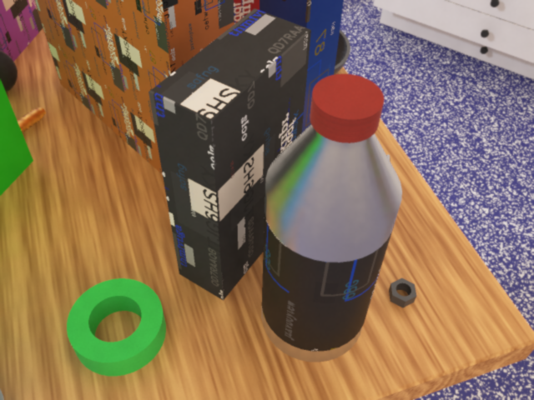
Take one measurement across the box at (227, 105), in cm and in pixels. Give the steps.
True size ≈ 16.7 cm
Edges: (177, 260), (258, 10)
Size in pixels = √((258 - 177)² + (260 - 10)²) = 263 px
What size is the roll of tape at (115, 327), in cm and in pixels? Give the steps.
True size ≈ 5.7 cm
Edges: (69, 339), (164, 315)
Size in pixels = √((164 - 69)² + (339 - 315)²) = 98 px
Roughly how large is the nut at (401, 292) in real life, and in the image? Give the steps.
True size ≈ 1.8 cm
Edges: (390, 286), (414, 299)
Size in pixels = √((414 - 390)² + (299 - 286)²) = 27 px
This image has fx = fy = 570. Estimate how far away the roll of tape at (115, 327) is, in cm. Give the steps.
Depth = focal length × true size / size in pixels = 570 × 5.7 / 98 = 33.2 cm
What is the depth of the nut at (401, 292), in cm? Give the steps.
Depth = focal length × true size / size in pixels = 570 × 1.8 / 27 = 38.0 cm
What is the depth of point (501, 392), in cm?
129.9
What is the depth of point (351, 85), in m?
0.245
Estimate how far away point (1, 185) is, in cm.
43.7
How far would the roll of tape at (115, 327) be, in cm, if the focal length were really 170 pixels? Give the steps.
Depth = focal length × true size / size in pixels = 170 × 5.7 / 98 = 9.9 cm
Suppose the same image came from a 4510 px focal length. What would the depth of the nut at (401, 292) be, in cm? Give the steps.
Depth = focal length × true size / size in pixels = 4510 × 1.8 / 27 = 300.7 cm
